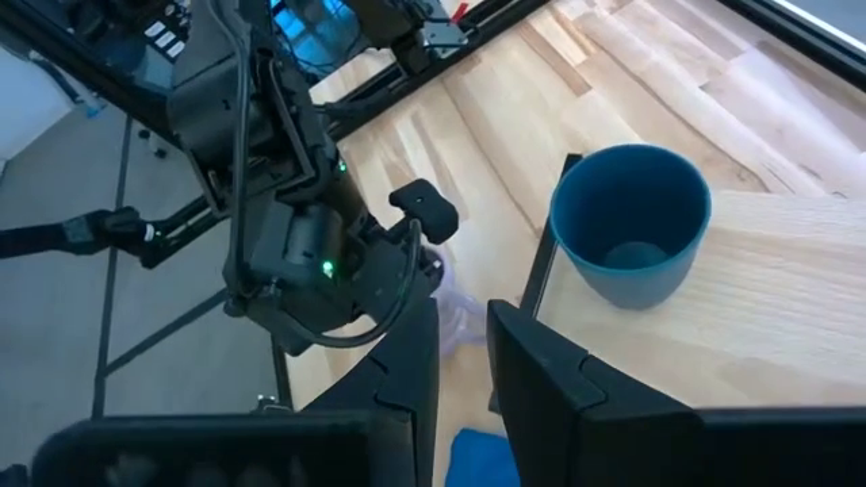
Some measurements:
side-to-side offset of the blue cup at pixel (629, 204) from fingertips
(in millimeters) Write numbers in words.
right: one hundred eighteen millimetres
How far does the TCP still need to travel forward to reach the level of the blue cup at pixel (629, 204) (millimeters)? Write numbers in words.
one hundred eighty millimetres
